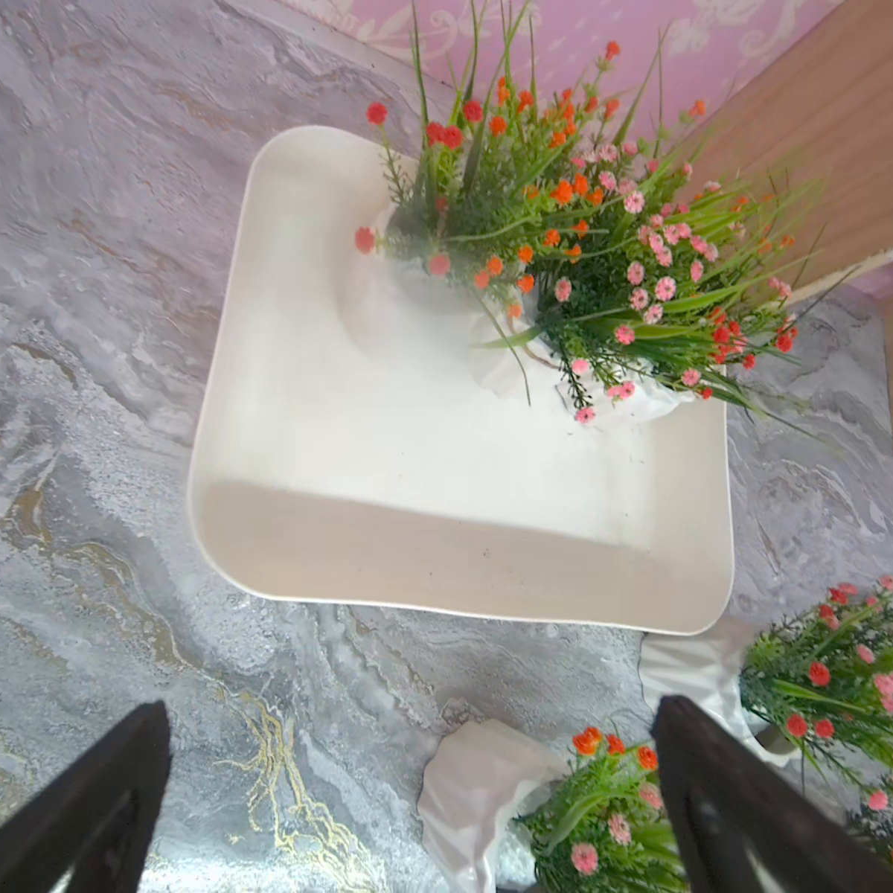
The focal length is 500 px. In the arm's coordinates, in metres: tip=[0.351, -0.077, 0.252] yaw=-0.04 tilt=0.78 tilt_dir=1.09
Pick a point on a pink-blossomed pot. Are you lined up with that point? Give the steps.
Pink-blossomed pot: pixel (487, 767)
Spot straight below the gripper: (266, 611)
Error right in the image ≈ 0.120 m
Error up in the image ≈ -0.079 m
Image right, in the arm's axes = (cos(yaw), sin(yaw)) = (cos(-0.04), sin(-0.04)) = (0.999, -0.040)
Image up, in the arm's axes = (-sin(yaw), cos(yaw)) = (0.040, 0.999)
Move = error right × image right + error up × image up = 0.120 × (0.999, -0.040) + (-0.079) × (0.040, 0.999) = (0.117, -0.084) m
New position = tip + move = (0.351, -0.077) + (0.117, -0.084) = (0.468, -0.161) m
Distance to move = √(0.117² + (-0.084)²) = 0.144 m
Lined up (within 0.02 m)? 0.144 ≥ 0.02, so no
